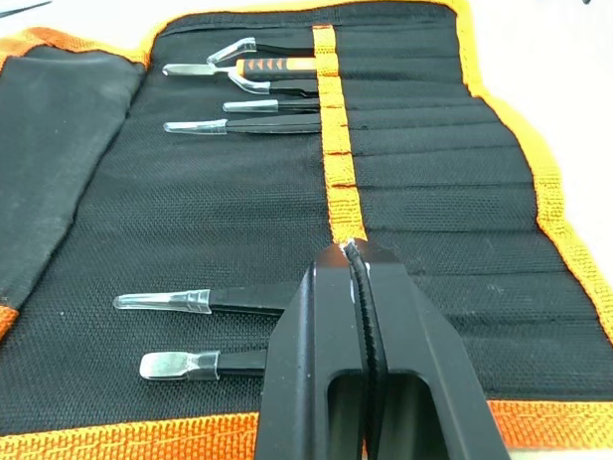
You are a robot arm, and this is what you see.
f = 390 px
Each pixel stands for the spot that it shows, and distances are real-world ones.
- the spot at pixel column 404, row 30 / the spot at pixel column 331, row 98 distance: 7.3 centimetres
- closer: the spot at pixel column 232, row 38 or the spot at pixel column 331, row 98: the spot at pixel column 331, row 98
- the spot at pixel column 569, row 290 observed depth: 10.5 centimetres
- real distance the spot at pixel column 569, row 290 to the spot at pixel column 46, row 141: 17.9 centimetres
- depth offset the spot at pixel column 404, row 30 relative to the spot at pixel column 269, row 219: 7.6 centimetres
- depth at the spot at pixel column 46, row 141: 14.5 centimetres
